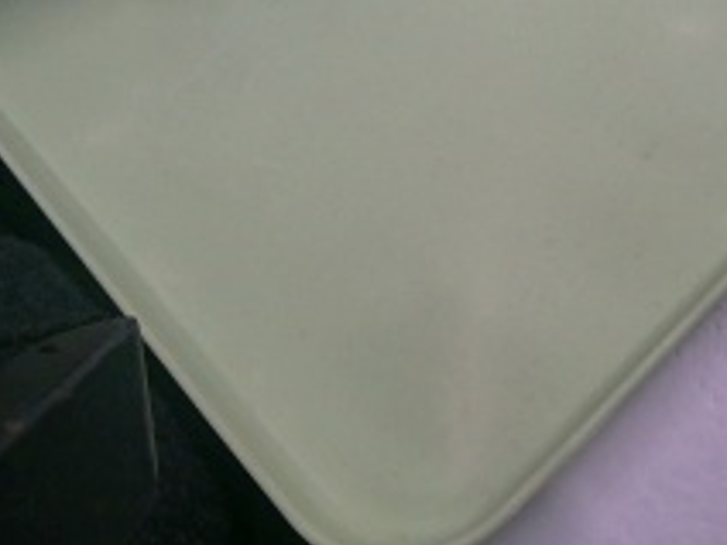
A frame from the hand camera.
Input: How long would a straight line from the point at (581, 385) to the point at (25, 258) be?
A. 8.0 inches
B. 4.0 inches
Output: A.
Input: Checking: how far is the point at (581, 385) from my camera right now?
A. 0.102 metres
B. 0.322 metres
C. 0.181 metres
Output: C.
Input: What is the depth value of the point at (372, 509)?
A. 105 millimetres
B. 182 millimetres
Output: B.
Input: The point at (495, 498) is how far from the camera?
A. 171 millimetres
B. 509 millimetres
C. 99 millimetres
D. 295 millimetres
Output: A.
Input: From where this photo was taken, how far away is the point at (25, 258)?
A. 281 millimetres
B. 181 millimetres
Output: A.
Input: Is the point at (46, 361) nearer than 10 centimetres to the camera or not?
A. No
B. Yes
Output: B.
